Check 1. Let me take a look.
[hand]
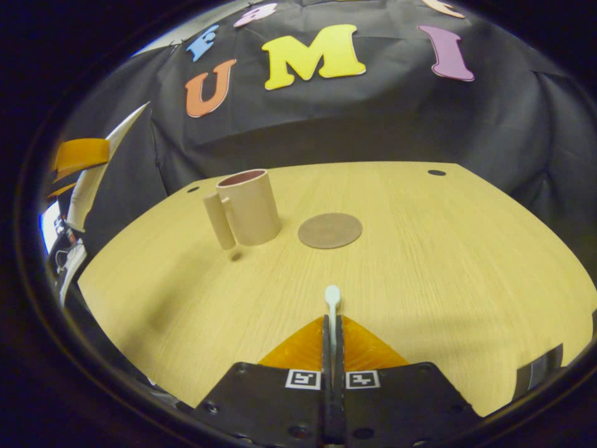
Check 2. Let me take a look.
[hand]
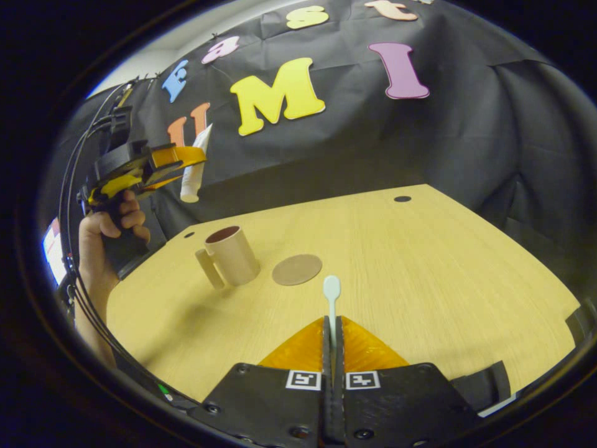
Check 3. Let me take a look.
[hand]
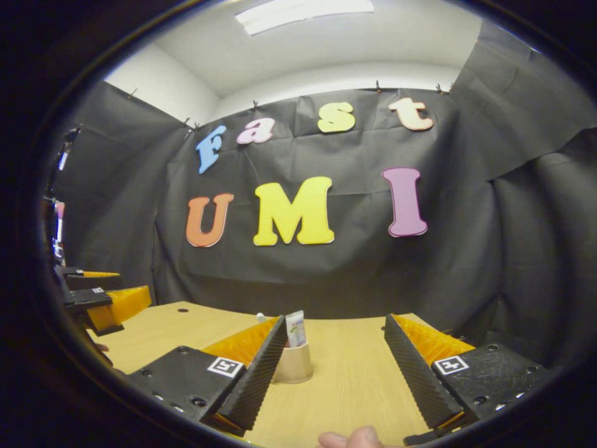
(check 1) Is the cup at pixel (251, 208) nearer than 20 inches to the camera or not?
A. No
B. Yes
B.
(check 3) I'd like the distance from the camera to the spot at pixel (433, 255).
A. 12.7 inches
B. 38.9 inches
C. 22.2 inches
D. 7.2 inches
C.
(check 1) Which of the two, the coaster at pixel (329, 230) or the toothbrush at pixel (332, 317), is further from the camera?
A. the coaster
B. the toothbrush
A.
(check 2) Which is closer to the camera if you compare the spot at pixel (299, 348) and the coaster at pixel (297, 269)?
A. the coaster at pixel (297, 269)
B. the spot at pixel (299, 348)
B.
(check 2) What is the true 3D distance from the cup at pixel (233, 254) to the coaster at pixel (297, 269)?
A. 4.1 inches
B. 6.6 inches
A.
